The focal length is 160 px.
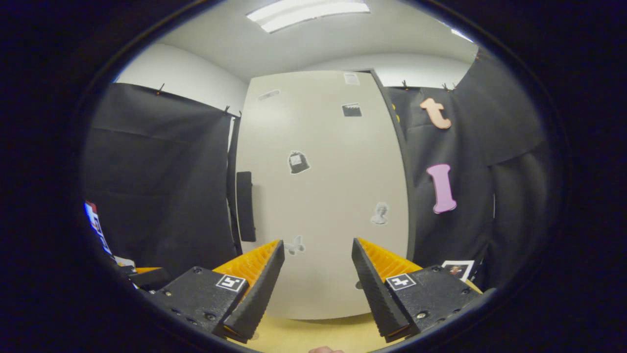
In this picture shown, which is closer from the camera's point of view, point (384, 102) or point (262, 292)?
point (262, 292)

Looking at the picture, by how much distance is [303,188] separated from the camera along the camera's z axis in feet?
1.02

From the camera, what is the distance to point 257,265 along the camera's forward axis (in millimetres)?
96

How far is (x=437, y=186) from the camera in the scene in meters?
0.62

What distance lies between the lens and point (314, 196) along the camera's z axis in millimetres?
305

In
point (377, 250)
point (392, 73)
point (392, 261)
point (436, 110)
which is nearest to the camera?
point (392, 261)

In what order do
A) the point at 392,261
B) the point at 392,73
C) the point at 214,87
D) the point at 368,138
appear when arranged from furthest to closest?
1. the point at 214,87
2. the point at 392,73
3. the point at 368,138
4. the point at 392,261

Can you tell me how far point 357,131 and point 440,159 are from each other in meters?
0.67

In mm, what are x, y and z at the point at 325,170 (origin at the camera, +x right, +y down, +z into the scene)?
(21, -23, 310)

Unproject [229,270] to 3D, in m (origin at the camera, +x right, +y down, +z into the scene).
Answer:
(-0.059, 0.071, 0.080)

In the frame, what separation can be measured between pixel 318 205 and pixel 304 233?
0.228 ft

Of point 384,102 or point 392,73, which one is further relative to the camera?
point 392,73

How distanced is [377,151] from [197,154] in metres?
0.90

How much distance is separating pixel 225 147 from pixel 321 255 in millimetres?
949

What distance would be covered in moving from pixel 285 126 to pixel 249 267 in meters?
0.32

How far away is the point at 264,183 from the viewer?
12.49 inches

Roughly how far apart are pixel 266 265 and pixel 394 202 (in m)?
0.27

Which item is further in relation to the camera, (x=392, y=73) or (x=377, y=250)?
(x=392, y=73)

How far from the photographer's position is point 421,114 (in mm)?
731

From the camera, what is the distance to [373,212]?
0.934 feet

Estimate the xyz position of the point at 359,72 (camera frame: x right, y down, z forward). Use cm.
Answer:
(13.3, -36.0, 34.5)

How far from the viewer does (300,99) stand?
340 mm

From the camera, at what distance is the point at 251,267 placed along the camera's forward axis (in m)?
0.09
